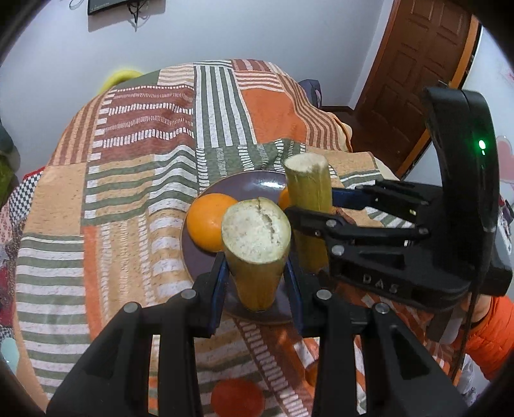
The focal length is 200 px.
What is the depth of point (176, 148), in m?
0.27
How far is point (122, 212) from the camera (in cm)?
22.0
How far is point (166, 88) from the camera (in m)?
0.32
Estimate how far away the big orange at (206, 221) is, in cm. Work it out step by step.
True span ≈ 5.7 cm
Endpoints: (199, 246), (216, 193)
Span in pixels = √((216 - 199)² + (246 - 193)²) = 56 px
Depth = focal length · true span / span in pixels = 200 · 5.7 / 56 = 20.4 cm
